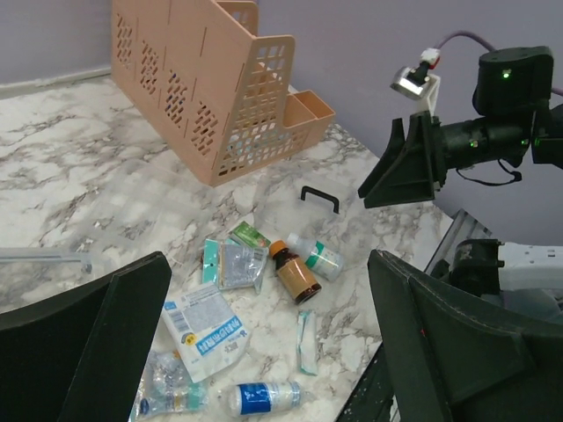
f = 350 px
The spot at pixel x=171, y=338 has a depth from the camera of 42.8 cm.
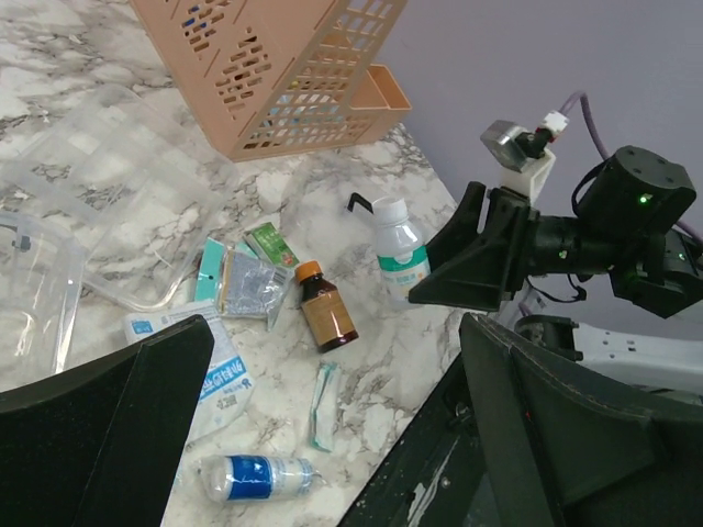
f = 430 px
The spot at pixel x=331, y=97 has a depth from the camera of 50.0 cm.
